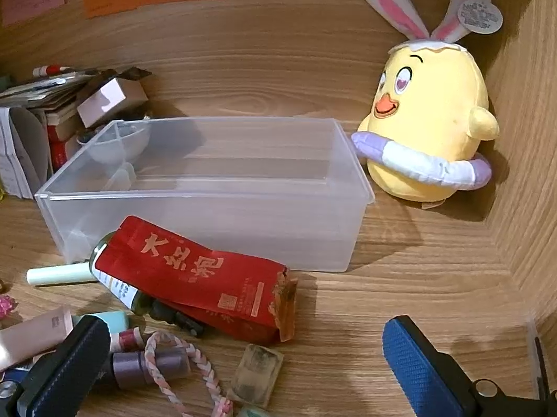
1. Is the yellow bunny-eared plush's pixel column index in the image lower than the red packet seen at (x=244, y=296)'s?
no
2. If paper is unrolled rightward across the image from beyond both, which of the yellow bunny-eared plush or the red packet seen at (x=244, y=296) vanishes under it second?
the yellow bunny-eared plush
